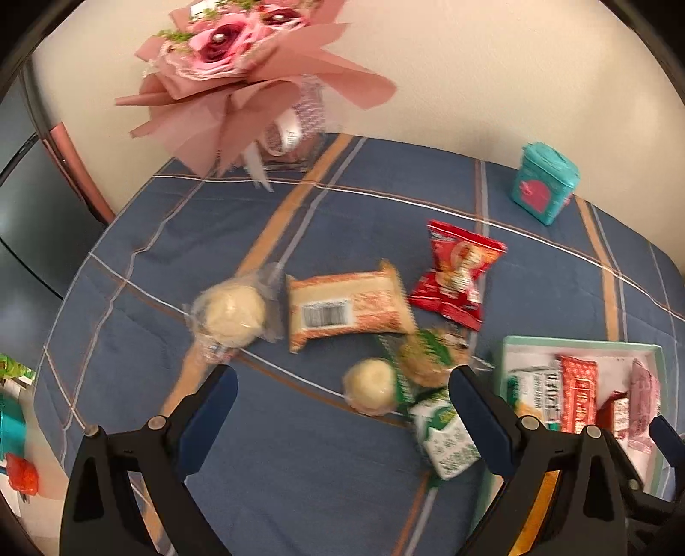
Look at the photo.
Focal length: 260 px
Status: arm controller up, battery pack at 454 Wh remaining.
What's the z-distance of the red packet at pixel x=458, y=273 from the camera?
Estimated at 0.192 m.
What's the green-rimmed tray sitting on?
The blue tablecloth.
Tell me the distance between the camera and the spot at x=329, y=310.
Maybe 0.198 m.
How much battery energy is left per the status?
The battery pack has 454 Wh remaining.
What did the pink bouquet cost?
I can't tell its price from the photo.
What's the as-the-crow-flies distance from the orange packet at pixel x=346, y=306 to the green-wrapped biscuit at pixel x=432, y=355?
They're about 0.073 m apart.
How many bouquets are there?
There is one bouquet.
